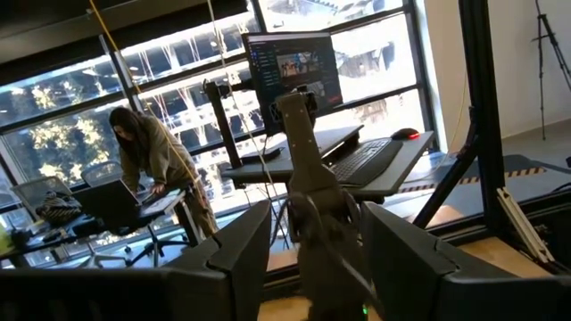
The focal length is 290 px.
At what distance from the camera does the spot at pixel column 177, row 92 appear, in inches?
124.1in.

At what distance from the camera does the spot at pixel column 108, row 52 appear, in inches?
115.2in.

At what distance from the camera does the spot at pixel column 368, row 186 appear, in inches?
35.4in.

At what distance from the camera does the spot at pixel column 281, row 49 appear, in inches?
43.1in.

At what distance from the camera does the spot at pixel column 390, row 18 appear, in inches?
126.5in.

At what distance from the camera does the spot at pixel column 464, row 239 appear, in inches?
25.0in.

